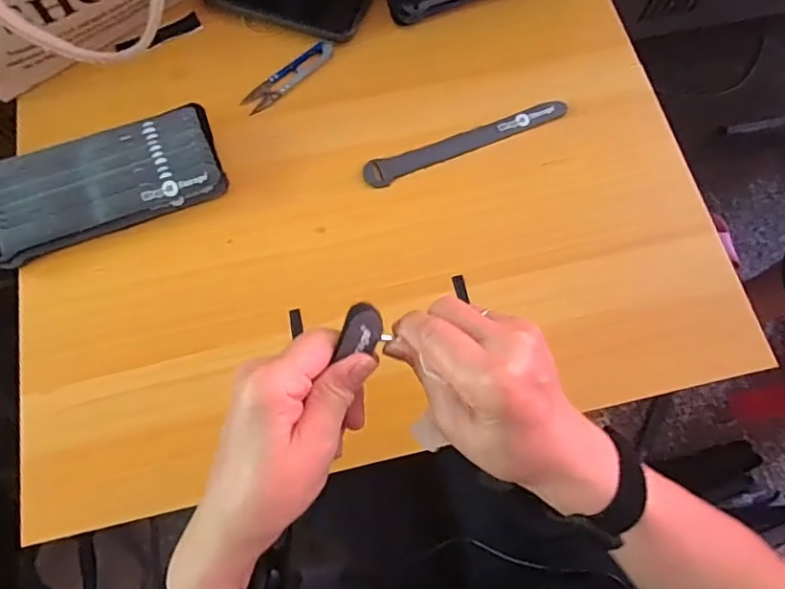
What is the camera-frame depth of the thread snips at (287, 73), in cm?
52.1
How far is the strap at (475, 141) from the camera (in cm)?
49.5
